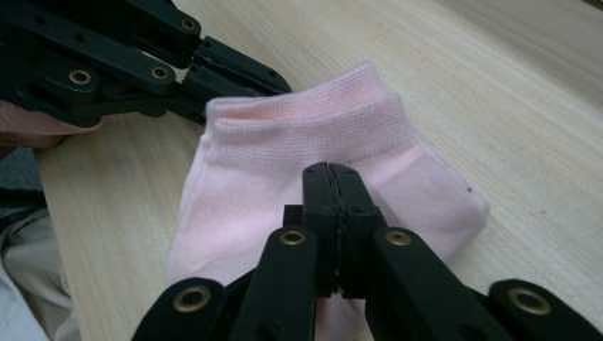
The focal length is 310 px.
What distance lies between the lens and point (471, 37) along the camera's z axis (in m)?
0.143

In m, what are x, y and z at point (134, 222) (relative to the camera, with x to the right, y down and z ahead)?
(-0.073, 0.023, 0.136)

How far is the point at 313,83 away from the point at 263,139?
63 mm

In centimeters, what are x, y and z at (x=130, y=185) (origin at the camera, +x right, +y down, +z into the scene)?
(-8.0, 0.7, 14.4)

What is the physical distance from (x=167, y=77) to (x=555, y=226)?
0.141m

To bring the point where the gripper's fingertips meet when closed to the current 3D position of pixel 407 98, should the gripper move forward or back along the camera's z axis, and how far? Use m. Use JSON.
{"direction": "forward", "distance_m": 0.024}

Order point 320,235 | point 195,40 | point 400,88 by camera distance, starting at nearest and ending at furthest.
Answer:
point 320,235, point 195,40, point 400,88

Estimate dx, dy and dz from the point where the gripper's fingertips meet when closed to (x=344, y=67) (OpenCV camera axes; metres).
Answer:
(0.013, -0.057, 0.038)

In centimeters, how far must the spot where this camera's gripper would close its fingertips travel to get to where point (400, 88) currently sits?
6.2

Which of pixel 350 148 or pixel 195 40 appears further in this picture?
pixel 195 40

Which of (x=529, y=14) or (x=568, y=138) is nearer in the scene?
(x=568, y=138)

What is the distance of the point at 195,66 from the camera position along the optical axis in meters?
0.113

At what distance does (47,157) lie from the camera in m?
0.162

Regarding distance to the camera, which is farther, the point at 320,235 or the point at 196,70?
the point at 196,70

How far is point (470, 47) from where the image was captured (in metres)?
0.141

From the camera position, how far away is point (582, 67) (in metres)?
0.126

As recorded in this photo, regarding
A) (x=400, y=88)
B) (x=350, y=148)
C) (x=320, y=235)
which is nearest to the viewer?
(x=320, y=235)

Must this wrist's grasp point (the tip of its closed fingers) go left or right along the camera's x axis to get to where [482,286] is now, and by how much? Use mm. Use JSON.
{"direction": "right", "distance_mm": 51}

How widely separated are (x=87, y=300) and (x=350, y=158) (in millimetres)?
120

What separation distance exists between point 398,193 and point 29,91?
0.115 m

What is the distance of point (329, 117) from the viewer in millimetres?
97

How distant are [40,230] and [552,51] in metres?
0.291

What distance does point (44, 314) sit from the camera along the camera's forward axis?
16.8cm

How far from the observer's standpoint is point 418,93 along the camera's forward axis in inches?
5.37

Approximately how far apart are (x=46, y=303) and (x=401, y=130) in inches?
8.16

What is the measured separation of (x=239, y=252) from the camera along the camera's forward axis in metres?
0.098

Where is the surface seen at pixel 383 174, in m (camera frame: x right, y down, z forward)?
(0.026, 0.001, 0.097)
